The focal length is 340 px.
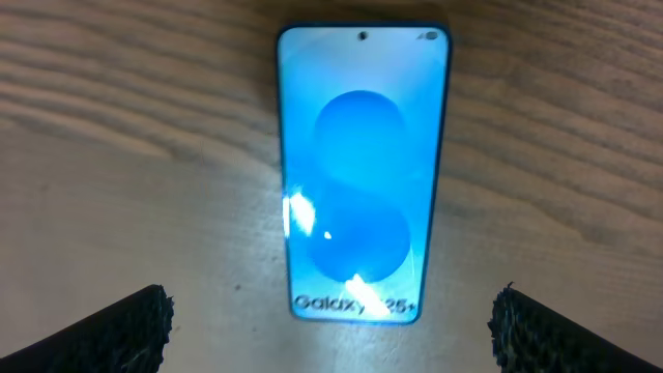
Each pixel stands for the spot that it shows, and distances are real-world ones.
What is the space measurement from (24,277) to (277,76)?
20.5 cm

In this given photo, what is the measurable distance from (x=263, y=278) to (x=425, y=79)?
140 mm

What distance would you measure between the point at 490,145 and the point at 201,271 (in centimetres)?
17.4

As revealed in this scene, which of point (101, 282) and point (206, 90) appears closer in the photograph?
point (206, 90)

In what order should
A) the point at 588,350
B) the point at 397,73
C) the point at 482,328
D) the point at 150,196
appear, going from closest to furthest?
the point at 588,350 < the point at 397,73 < the point at 150,196 < the point at 482,328

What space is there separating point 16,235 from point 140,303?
0.582ft

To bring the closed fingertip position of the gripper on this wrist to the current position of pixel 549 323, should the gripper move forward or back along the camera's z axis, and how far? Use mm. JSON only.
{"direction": "back", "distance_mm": 22}

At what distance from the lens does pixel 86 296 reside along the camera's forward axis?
0.689 ft

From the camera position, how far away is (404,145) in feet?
0.514

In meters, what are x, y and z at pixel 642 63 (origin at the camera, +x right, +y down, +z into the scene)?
(0.138, -0.055, 0.149)

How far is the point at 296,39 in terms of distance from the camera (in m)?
0.144

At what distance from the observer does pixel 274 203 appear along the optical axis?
0.592ft

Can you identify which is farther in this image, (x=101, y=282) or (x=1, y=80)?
(x=101, y=282)

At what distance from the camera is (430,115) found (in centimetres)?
15.1

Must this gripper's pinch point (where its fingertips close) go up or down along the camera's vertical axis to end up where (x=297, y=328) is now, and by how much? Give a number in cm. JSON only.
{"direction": "down", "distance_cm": 5.6}

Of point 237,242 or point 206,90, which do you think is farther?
point 237,242

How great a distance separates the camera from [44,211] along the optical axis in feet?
0.621

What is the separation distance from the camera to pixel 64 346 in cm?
6.2

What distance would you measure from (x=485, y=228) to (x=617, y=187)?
0.223 feet

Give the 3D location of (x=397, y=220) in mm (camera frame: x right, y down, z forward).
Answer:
(32, 17, 170)

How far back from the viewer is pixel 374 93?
0.490 ft

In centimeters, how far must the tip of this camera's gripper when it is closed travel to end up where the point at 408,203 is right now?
8.5

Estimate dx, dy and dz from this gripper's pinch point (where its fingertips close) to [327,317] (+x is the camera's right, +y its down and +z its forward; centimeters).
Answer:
(-0.3, 4.2, 10.0)

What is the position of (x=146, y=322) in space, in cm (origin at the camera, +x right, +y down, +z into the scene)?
(-4.9, 3.5, 8.7)

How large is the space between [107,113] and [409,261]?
172 mm

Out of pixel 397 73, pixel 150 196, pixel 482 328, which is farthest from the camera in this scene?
pixel 482 328

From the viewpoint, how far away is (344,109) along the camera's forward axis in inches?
6.00
